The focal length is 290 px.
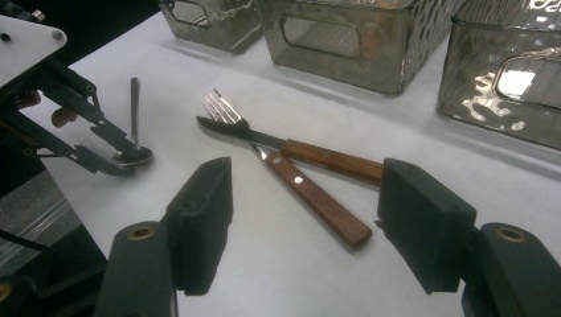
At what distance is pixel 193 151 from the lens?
266 millimetres

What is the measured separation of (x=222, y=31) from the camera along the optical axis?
1.116ft

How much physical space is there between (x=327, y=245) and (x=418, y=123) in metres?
0.122

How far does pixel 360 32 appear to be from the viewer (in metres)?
0.219

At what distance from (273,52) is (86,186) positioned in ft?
0.751

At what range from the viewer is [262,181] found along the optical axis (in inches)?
8.87

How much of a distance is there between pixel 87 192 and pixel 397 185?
27.9 centimetres

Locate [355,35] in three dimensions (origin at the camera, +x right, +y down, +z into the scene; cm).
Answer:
(6.3, -10.5, 24.2)

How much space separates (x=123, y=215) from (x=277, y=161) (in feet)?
0.444

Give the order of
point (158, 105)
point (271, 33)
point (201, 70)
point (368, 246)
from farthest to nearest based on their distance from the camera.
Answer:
point (201, 70)
point (158, 105)
point (271, 33)
point (368, 246)

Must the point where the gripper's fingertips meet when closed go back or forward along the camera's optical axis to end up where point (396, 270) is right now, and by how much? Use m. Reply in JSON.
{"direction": "forward", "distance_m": 0.051}

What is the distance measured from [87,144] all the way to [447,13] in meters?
0.384

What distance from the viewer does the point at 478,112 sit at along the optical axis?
7.85 inches

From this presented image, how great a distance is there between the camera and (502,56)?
16.4cm

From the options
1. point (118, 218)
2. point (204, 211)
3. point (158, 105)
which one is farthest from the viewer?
point (158, 105)

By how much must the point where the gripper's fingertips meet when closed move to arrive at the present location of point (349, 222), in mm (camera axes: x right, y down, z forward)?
(34, 32, 63)

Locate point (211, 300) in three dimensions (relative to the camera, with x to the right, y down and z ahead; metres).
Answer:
(-0.043, 0.088, 0.177)

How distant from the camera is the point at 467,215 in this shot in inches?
2.61

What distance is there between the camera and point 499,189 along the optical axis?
0.178 meters

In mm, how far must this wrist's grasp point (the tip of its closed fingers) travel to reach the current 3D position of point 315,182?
103

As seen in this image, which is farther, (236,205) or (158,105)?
(158,105)

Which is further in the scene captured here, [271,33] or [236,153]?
[271,33]

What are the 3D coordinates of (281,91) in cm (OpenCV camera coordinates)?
(0.1, -6.8, 29.2)

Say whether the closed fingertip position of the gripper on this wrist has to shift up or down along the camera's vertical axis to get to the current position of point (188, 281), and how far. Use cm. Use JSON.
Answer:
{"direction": "down", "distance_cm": 2.3}

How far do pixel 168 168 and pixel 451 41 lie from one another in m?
0.238

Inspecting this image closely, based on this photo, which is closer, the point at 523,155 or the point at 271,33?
the point at 523,155

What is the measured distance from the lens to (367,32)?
216 mm
